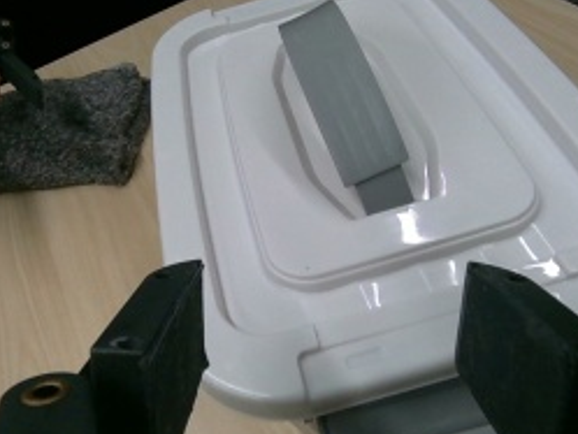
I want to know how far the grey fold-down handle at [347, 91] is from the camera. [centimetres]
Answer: 18.1
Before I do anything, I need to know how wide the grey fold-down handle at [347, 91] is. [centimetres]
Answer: 2.5
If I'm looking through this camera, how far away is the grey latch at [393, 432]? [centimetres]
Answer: 15.8
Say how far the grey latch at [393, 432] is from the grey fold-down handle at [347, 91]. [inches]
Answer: 4.6
